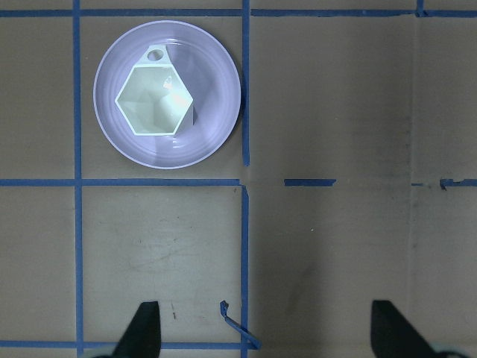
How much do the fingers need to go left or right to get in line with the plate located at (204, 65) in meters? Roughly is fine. 0.06 m to the left
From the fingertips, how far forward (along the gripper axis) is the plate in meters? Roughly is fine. 0.35 m
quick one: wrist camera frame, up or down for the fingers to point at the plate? up
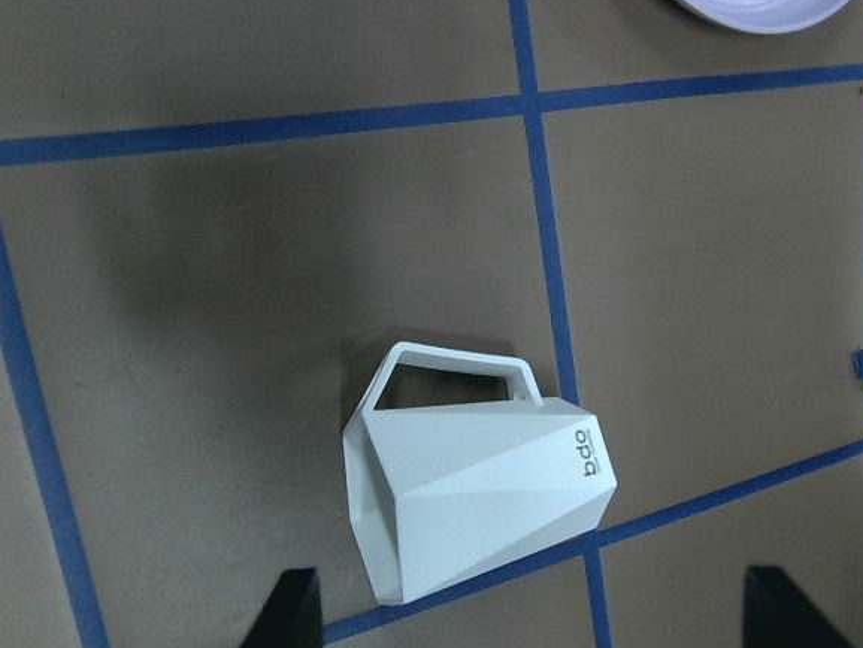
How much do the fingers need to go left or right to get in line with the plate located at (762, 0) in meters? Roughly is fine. 0.14 m to the right
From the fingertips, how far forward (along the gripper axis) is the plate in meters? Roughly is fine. 0.24 m
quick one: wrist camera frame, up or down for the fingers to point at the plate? up
